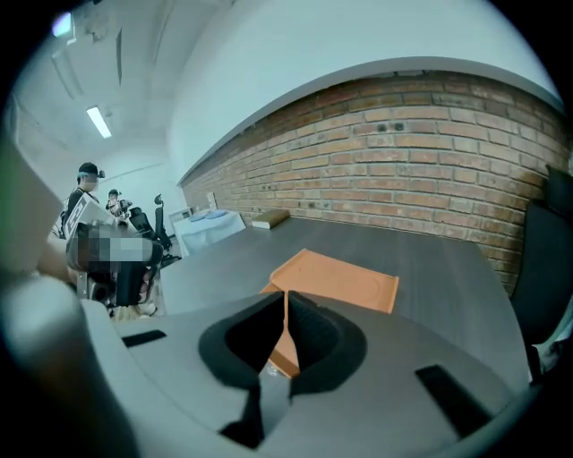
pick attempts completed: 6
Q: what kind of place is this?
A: It's an indoor room with a brick-faced wall, white upper walls and ceiling lights.
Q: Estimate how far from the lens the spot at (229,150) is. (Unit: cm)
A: Roughly 105.9 cm.
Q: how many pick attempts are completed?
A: 6 pick attempts
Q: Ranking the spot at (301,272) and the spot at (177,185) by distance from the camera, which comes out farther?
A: The spot at (177,185).
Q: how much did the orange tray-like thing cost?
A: Can't tell from the photo.
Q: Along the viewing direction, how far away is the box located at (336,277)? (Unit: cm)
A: Roughly 26.4 cm.
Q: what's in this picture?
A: A fisheye view past black gripper jaws of a flat orange tray-like item on a dark grey table, with a brick wall behind and people in caps off to the left.
